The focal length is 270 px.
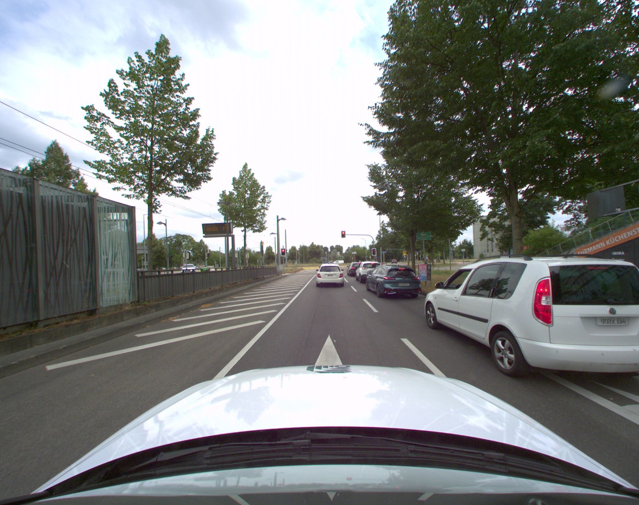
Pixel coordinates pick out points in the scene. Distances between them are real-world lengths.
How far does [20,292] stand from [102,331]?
4.84ft

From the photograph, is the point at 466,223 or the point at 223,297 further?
the point at 466,223

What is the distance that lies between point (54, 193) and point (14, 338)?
2.78 metres

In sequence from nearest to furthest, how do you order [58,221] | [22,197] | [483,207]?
[22,197] < [58,221] < [483,207]

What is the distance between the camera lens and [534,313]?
3249 millimetres

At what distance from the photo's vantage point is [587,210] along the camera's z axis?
5954 millimetres

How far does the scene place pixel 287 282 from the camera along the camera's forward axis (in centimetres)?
2059

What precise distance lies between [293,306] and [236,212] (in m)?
11.5

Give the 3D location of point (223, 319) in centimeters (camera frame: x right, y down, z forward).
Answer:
(-264, 184, 741)

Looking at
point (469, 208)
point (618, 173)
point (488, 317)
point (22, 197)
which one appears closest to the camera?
point (488, 317)

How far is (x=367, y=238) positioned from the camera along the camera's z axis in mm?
36147

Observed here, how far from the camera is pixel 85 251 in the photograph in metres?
6.05

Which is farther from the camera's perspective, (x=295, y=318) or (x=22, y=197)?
(x=295, y=318)

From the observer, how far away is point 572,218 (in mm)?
65682

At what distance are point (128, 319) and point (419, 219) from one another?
14.9 m

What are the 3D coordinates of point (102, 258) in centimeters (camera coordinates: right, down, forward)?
(-505, 16, 639)

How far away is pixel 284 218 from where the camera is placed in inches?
1157

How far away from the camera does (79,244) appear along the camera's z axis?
599 cm

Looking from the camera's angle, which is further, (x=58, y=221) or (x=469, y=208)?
(x=469, y=208)

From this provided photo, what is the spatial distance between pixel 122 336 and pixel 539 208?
70.7m

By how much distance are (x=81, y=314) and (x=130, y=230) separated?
2444 millimetres

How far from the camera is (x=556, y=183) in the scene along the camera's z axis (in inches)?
351

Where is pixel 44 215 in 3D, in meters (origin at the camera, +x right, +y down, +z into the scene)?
(-5.19, -0.68, 5.22)
